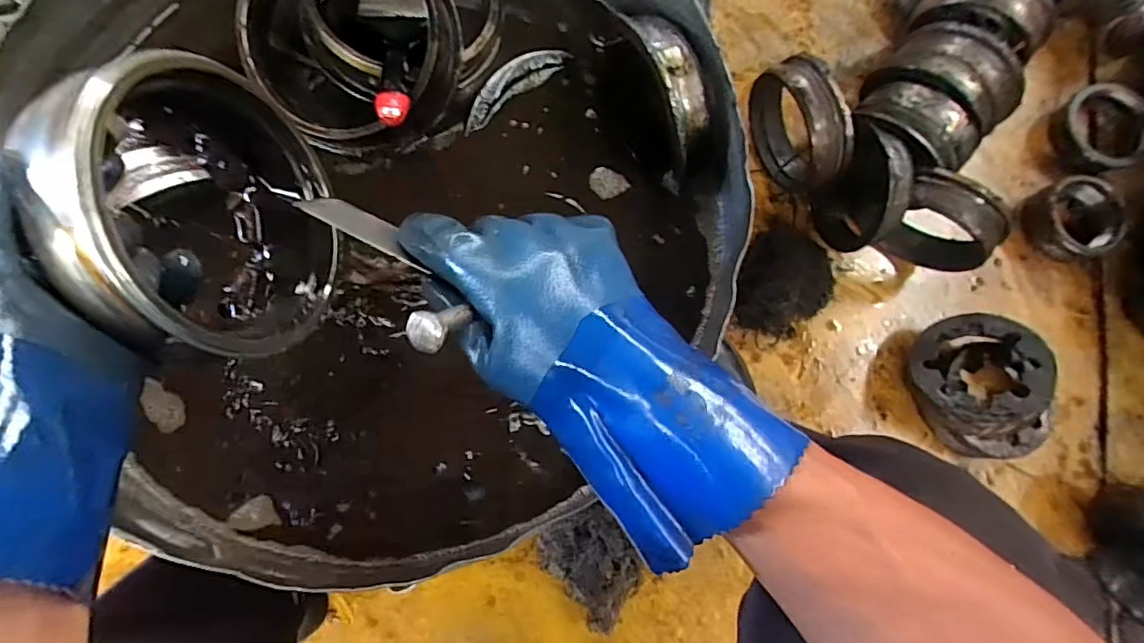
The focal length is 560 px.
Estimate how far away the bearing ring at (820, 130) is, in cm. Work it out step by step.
Edge pixels: (801, 53), (801, 194)
Actual span ≈ 20.7 cm
Span in the image = 194 - 53 = 141 px
Depth = focal length · actual span / span in the image = 560 · 20.7 / 141 = 82.2 cm
